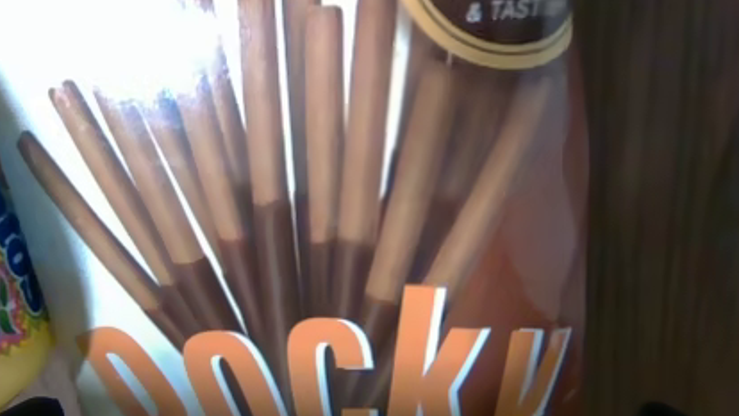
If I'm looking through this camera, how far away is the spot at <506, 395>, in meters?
0.073
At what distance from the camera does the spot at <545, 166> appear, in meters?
0.062
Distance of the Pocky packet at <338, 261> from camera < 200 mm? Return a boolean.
true
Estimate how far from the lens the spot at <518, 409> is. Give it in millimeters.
74
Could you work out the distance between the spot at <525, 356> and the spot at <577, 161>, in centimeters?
2.4
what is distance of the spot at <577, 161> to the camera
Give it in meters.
0.065
